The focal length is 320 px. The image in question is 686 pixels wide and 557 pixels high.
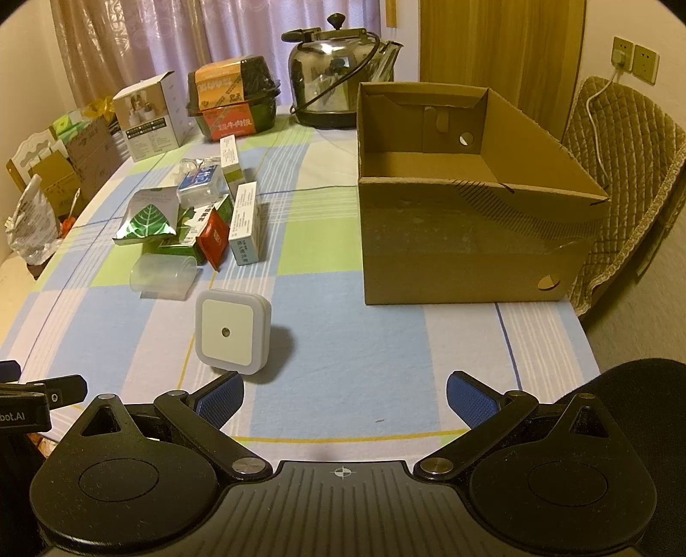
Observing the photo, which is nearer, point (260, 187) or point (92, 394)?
point (92, 394)

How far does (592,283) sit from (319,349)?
0.704 m

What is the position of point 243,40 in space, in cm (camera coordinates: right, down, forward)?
(-49.1, -125.6, 113.5)

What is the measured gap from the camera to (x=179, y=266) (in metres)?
0.319

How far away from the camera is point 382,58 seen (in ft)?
1.477

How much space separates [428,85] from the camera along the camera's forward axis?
0.399 m

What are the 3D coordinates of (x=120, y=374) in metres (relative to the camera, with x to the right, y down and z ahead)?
(-0.226, 0.078, 0.260)

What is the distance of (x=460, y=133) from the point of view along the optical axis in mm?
458

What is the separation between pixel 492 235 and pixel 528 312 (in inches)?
4.07

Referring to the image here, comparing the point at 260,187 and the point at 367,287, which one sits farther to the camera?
the point at 260,187

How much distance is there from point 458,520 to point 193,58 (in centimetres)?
180.2

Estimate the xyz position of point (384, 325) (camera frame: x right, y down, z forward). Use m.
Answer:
(0.036, 0.025, 0.282)

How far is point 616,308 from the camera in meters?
0.621

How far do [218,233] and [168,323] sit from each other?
0.120 metres

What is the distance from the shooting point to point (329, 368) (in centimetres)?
25.8

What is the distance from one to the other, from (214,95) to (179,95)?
0.596ft

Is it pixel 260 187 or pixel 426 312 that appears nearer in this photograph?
pixel 426 312

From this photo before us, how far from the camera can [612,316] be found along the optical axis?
640 mm

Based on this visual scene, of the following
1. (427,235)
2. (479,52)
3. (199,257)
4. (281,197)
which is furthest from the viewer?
(479,52)

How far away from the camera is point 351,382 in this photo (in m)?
0.249

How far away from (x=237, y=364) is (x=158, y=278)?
0.158 metres

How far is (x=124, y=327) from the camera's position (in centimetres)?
29.9

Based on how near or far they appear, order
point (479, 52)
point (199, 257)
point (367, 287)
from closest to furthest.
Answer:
1. point (367, 287)
2. point (199, 257)
3. point (479, 52)
